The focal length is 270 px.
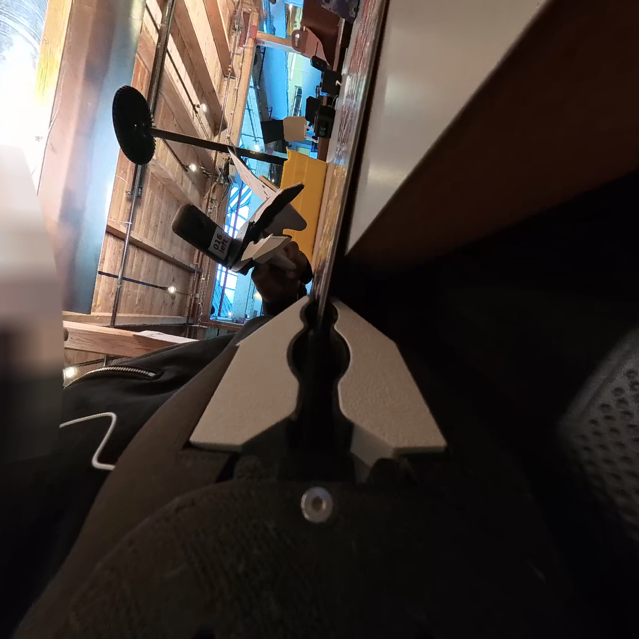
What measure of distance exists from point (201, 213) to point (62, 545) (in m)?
0.353

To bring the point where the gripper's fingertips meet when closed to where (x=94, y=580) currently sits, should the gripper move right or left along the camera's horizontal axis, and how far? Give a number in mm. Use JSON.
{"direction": "left", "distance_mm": 35}

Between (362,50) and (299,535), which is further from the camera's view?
(362,50)

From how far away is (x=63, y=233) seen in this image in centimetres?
216.4

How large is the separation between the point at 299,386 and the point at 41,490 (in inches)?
9.01

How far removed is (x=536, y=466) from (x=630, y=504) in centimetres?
2.1

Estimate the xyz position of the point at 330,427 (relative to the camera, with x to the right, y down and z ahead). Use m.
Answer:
(0.006, 0.056, 0.139)

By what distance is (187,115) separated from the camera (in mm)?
4791

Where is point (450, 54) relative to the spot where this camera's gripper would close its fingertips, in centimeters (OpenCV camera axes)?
(2.1, -2.8, -11.0)

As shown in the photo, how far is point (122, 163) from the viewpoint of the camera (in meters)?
3.532

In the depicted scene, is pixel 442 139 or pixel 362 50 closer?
pixel 442 139

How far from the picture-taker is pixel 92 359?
10.122 feet

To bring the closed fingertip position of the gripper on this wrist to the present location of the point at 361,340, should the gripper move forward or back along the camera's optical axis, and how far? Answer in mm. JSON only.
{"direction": "back", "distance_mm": 55}

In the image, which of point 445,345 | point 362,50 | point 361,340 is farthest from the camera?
point 362,50

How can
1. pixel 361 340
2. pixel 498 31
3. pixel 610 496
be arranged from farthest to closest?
pixel 361 340, pixel 610 496, pixel 498 31

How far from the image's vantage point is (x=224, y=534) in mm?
46

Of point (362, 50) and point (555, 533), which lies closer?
point (555, 533)

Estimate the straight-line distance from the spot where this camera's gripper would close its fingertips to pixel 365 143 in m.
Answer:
0.074

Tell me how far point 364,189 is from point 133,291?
540.8 cm

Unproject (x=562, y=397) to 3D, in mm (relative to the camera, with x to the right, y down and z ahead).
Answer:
(65, 21, 72)

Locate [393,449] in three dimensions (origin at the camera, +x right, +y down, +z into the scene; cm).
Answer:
(1.7, 3.1, 6.3)

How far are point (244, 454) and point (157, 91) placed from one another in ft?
16.591

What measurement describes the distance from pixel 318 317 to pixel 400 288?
6.8cm

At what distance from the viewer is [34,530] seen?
167 millimetres

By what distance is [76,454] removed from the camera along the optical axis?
0.203 m

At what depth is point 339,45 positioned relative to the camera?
1.813 meters

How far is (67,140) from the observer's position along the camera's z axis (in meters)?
2.202
